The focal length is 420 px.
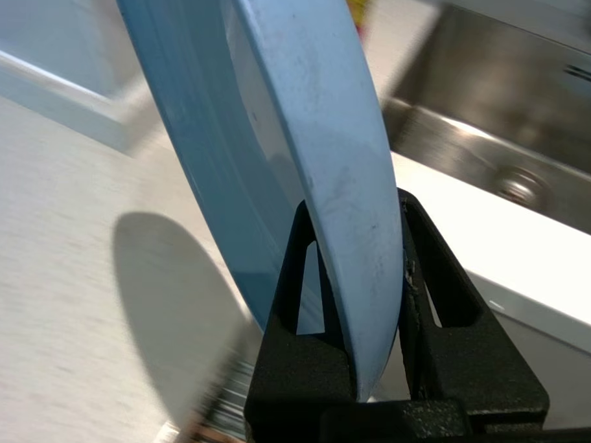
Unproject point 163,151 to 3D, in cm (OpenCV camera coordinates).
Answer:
(-12.7, -6.7, 41.9)

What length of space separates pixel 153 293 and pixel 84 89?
0.203 meters

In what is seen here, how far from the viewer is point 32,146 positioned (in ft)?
1.348

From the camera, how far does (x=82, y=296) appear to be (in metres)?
0.329

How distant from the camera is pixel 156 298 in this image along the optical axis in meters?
0.331

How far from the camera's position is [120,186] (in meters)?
0.392

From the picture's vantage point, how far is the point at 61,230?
0.361 metres

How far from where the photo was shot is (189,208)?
0.382 metres

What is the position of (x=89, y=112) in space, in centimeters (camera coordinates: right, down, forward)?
(-18.5, -9.8, 39.6)

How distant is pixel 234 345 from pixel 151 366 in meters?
0.058

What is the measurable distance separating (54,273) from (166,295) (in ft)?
0.287

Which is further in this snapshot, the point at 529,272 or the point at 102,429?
the point at 529,272

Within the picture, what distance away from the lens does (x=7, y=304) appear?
0.323m

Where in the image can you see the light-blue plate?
(303,147)

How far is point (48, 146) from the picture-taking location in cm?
41.2
